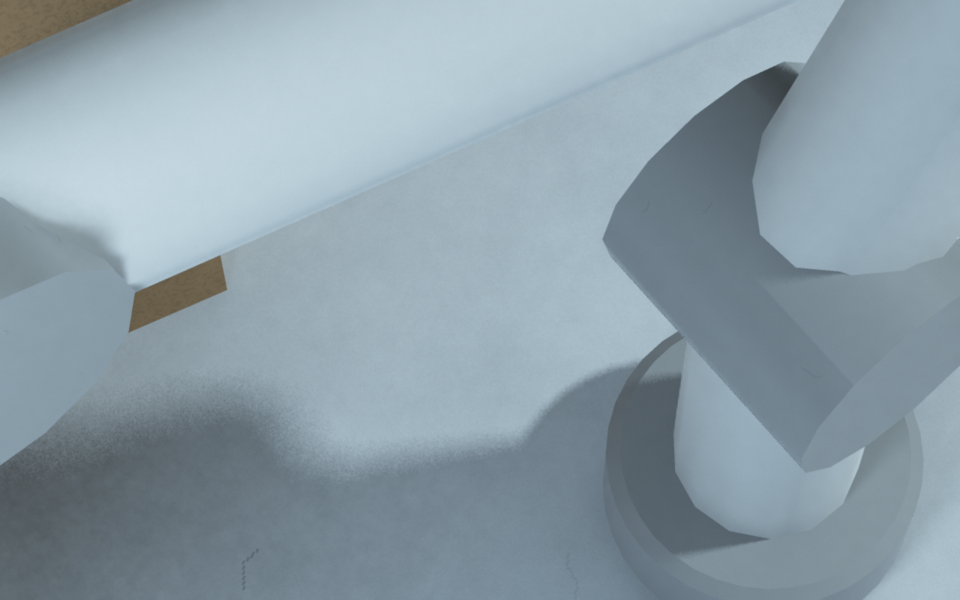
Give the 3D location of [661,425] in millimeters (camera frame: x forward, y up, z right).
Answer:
(899, -36, 53)

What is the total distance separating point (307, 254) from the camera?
960 mm

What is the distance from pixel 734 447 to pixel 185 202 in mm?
263

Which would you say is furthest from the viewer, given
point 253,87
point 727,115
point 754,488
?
point 754,488

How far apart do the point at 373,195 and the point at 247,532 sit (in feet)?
0.38

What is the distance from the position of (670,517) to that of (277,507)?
121 mm

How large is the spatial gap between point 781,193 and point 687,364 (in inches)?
4.26

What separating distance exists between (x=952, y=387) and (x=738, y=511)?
0.347 ft

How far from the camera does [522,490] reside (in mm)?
929

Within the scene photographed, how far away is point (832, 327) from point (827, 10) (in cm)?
27.5

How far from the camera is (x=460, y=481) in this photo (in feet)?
3.05

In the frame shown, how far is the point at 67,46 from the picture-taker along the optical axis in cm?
61.3

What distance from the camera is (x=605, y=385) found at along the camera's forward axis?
94.2 cm

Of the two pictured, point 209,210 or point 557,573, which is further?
point 557,573

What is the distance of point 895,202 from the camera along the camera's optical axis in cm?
72.0

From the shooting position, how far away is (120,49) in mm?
607

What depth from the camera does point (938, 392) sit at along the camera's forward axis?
0.94m

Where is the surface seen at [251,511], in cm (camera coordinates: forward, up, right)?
(92.7, -6.3, -6.8)

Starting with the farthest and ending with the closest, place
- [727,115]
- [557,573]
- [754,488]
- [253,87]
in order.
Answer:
[557,573] → [754,488] → [727,115] → [253,87]

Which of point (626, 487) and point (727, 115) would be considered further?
point (626, 487)

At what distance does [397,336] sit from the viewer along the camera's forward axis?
94.9cm

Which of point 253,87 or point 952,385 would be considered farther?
point 952,385

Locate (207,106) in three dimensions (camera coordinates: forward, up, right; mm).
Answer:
(602, 37, -53)
